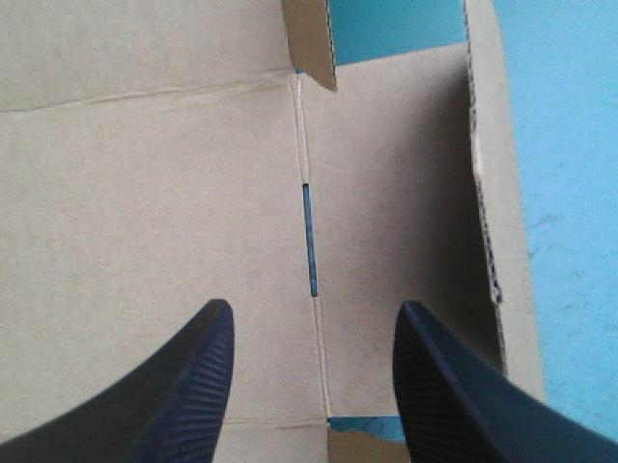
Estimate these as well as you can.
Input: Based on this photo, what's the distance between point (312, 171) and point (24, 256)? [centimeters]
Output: approx. 17.1 centimeters
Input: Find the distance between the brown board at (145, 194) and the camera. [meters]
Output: approx. 0.269 meters
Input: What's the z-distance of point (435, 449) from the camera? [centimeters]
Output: approx. 8.8 centimeters
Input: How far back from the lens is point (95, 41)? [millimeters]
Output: approx. 260 millimeters
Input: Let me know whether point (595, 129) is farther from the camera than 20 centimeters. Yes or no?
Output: yes
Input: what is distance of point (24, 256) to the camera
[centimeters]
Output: approx. 27.3 centimeters
